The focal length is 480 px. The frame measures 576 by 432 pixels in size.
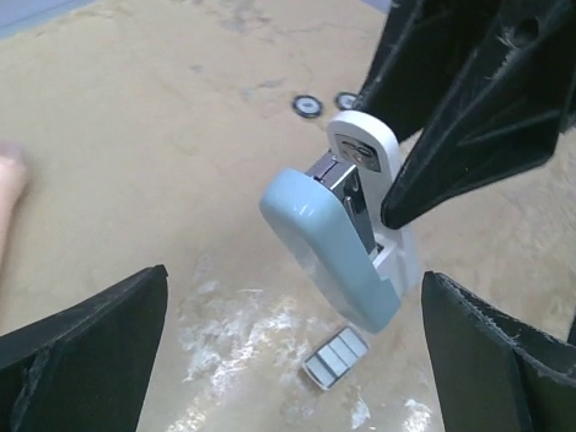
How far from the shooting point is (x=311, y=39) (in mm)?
684

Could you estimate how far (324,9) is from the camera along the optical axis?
73.7 centimetres

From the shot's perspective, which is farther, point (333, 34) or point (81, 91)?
point (333, 34)

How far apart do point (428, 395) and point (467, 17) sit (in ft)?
1.11

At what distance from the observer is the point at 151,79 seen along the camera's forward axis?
57.5 centimetres

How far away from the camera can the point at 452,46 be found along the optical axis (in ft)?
0.58

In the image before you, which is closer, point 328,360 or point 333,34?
point 328,360

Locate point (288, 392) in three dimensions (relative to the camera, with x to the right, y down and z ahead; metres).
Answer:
(0.000, 0.144, 0.395)

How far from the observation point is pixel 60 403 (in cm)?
9.0

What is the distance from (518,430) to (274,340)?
351 millimetres

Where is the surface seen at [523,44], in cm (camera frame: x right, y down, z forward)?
(7.7, -5.6, 14.9)

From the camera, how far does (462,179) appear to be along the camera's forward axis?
0.605 feet

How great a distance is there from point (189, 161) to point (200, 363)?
0.22 m

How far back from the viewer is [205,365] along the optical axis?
396 mm

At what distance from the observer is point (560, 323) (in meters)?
0.48

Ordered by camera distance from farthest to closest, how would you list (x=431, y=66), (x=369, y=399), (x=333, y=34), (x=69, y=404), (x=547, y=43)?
1. (x=333, y=34)
2. (x=369, y=399)
3. (x=431, y=66)
4. (x=547, y=43)
5. (x=69, y=404)

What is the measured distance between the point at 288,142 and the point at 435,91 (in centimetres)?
38.1

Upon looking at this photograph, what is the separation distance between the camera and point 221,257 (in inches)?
17.95

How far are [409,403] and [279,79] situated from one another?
16.39 inches

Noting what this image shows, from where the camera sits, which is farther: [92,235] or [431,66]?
[92,235]

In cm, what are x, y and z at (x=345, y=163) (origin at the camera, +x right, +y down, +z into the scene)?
(2.1, -1.9, 17.1)

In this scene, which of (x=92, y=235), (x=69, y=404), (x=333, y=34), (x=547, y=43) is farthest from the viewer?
(x=333, y=34)

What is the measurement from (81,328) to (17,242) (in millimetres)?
381
